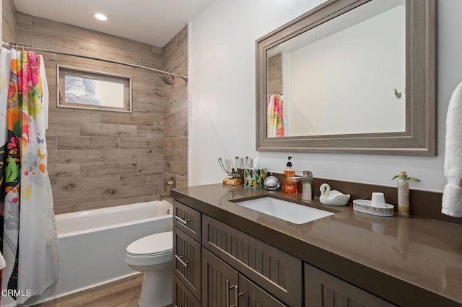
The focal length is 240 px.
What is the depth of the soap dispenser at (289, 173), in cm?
143.6
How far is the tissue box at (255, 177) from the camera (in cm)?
161.6
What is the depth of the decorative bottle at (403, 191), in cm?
96.0
